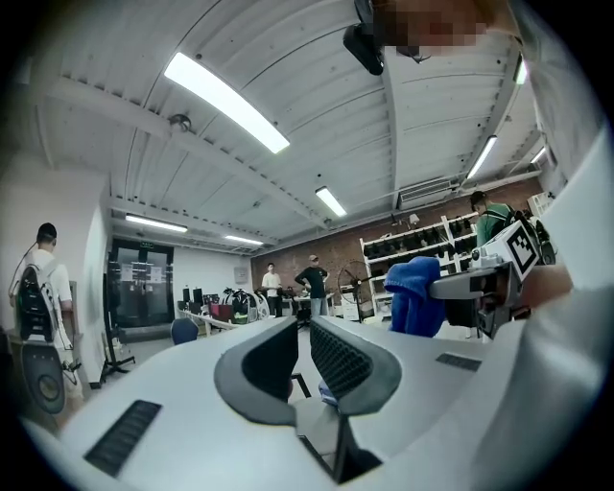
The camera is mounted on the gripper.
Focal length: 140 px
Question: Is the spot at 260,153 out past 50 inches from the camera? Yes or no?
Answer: yes

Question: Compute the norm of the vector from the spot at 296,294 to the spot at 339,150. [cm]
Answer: Just about 414.6 centimeters.

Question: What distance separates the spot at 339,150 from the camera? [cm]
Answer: It's roughly 182.8 centimeters from the lens.

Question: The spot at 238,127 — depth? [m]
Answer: Close to 1.269 meters.

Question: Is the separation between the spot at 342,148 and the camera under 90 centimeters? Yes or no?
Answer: no

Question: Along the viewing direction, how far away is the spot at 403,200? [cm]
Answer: It's 290.6 centimeters away.

